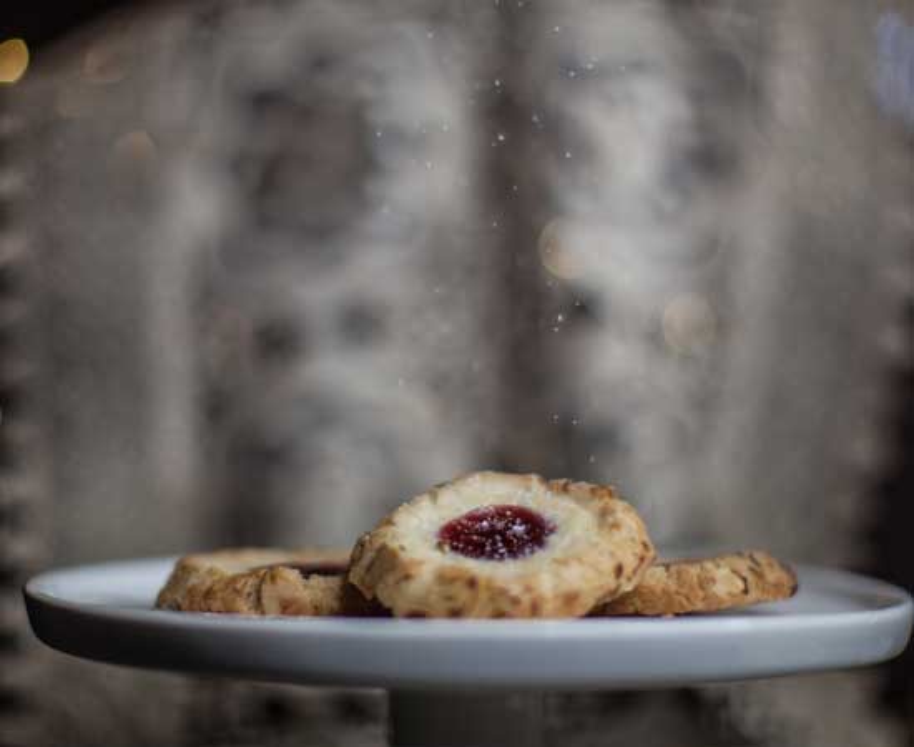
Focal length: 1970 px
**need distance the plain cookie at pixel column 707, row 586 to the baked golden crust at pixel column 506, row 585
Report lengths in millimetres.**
It's about 66 millimetres.

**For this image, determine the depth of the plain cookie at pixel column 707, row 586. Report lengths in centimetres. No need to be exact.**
Roughly 44 centimetres.

